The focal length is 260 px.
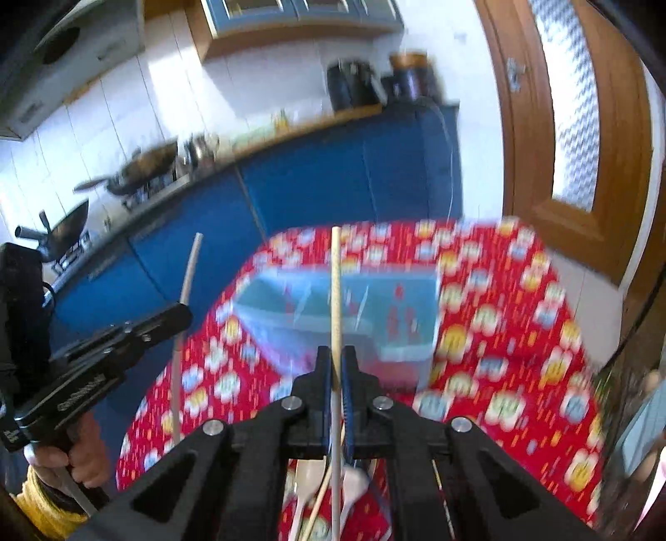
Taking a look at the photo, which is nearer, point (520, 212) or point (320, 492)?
point (320, 492)

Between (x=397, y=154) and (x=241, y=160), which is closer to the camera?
(x=241, y=160)

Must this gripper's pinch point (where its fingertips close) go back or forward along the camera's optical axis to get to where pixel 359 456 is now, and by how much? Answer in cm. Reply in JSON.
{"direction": "back", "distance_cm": 6.4}

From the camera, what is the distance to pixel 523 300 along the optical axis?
0.267 meters

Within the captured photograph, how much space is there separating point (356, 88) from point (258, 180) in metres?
0.700

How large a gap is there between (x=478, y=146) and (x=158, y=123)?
1.632 meters

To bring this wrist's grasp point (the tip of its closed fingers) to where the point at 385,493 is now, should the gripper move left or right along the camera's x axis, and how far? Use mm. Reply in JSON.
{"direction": "right", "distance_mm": 42}

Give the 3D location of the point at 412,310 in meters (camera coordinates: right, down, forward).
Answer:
(0.076, 0.021, 0.238)

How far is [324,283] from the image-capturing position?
0.830 feet

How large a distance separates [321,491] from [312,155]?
86.1cm

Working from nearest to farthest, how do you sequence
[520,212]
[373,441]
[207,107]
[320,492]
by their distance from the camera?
[373,441] → [320,492] → [207,107] → [520,212]

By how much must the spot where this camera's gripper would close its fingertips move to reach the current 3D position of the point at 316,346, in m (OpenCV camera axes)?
(-0.016, 0.013, 0.086)

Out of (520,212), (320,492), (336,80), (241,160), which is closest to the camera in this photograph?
(320,492)

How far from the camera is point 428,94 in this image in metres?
0.977

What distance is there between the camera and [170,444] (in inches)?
9.24

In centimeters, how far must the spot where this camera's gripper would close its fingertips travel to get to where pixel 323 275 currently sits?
12.8

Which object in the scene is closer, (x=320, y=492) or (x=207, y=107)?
(x=320, y=492)

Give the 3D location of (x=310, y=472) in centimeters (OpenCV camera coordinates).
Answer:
(-2.1, 16.7, 18.7)

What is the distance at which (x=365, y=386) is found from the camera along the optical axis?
8.9cm

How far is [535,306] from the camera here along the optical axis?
254 mm

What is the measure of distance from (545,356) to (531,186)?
128.0 cm

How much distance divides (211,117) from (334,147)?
644 millimetres

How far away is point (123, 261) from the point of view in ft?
1.783

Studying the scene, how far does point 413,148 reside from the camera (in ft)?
3.310

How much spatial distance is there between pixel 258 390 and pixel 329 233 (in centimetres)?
35.3

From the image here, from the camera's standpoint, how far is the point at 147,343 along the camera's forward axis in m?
0.123

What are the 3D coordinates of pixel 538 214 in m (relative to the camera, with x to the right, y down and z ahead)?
(1.125, -0.412, 1.024)
